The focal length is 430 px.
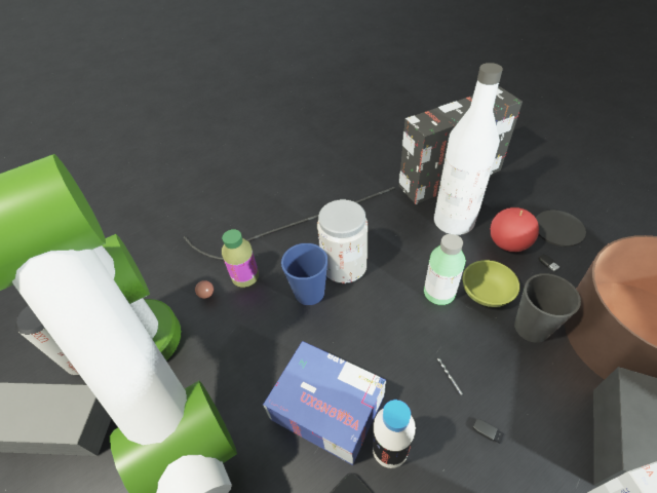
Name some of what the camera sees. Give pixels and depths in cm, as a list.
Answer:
- box (325,401): 54.7 cm
- bottle (239,259): 68.7 cm
- coaster (561,228): 78.2 cm

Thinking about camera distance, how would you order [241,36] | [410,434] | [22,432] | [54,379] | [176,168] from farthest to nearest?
[241,36]
[176,168]
[54,379]
[22,432]
[410,434]

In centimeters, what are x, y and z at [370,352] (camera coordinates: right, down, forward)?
(6.3, 16.2, 64.8)

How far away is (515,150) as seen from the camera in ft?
3.088

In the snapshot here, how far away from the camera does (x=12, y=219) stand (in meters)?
0.348

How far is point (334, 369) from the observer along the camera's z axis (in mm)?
574

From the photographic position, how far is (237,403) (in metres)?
0.609

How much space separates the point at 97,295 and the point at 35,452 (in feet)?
1.129

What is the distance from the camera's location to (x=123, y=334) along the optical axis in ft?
1.344

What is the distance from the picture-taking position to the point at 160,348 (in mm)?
635

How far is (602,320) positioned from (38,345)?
75.2 cm

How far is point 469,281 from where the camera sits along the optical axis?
28.00 inches

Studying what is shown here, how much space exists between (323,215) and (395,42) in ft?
2.938

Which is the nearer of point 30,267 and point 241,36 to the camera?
point 30,267

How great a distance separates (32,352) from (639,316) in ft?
3.134

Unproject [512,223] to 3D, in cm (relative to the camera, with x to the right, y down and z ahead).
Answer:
(30.8, -3.9, 71.2)

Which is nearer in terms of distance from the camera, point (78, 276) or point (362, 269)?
point (78, 276)

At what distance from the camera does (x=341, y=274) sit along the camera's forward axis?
0.711 m
